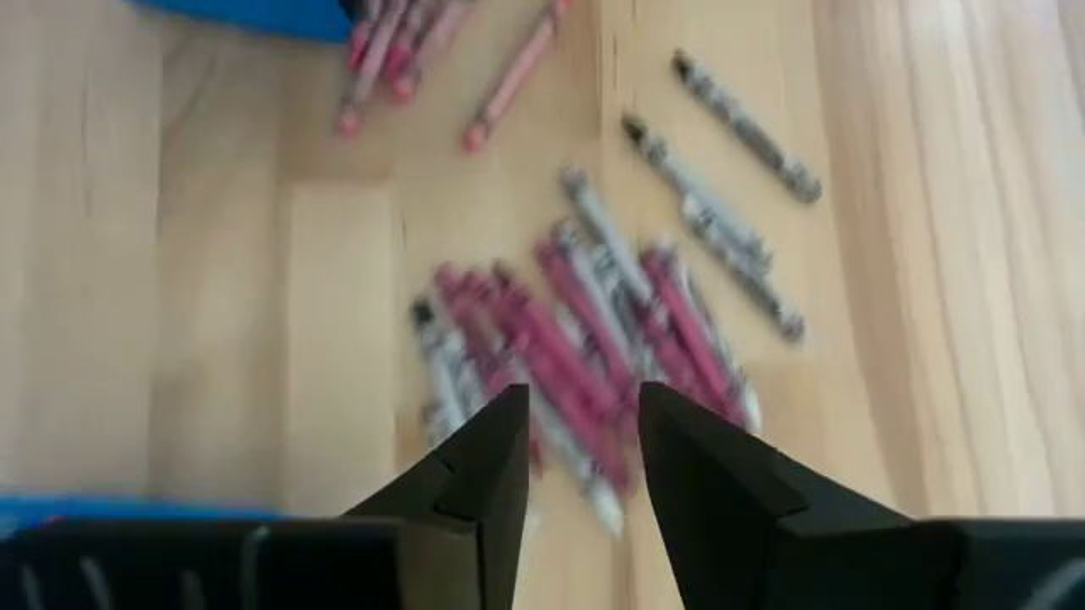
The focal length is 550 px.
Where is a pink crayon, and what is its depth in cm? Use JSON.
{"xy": [539, 41], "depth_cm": 24.6}
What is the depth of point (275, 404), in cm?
21.4
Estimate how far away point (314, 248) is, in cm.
22.4
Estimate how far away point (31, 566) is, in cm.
3.5
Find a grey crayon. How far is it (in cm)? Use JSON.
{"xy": [797, 177], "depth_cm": 25.3}
